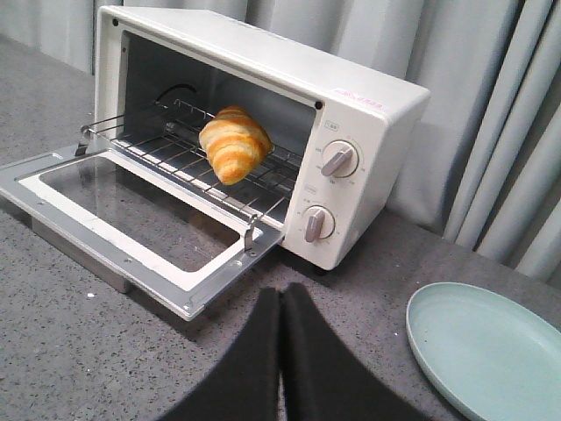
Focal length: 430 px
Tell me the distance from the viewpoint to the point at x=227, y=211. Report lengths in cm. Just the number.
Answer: 49
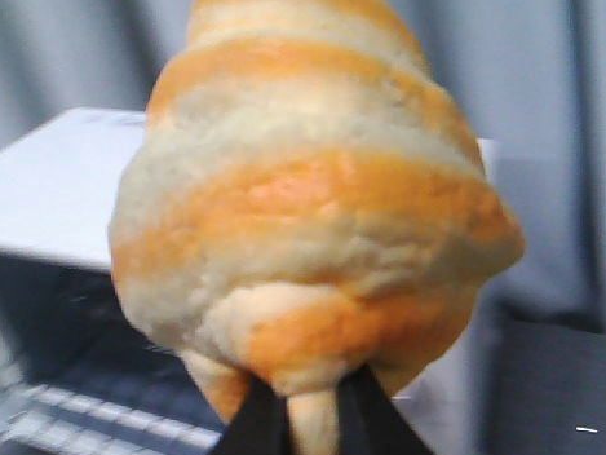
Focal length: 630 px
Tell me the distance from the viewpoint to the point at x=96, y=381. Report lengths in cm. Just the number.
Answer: 50
